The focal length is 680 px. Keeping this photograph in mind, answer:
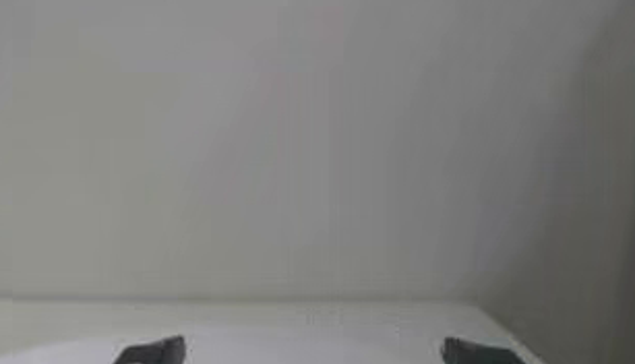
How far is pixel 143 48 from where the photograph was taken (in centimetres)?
64.4

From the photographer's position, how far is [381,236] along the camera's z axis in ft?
2.288

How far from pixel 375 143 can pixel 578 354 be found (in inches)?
12.76

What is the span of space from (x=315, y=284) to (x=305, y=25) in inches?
10.17

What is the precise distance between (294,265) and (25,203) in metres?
0.272

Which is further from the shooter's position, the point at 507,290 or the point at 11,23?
the point at 507,290

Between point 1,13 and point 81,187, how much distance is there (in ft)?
0.589

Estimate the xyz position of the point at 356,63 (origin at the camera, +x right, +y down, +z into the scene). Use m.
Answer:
(0.038, -0.117, 0.673)

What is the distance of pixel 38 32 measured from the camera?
2.069 feet

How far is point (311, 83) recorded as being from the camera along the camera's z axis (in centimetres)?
66.9

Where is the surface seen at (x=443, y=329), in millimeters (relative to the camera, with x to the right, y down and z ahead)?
(113, 133, 615)

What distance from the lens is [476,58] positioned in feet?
2.260

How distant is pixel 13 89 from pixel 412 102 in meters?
0.389

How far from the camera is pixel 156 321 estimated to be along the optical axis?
0.603 metres

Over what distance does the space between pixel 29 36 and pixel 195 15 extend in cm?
15.8

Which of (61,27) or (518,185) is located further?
(518,185)

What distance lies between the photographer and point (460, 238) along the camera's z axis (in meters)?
0.709

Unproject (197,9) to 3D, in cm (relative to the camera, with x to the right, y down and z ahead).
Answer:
(-11.6, -16.5, 64.6)

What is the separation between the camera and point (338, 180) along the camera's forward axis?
2.246 feet

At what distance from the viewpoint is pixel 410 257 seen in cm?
70.4
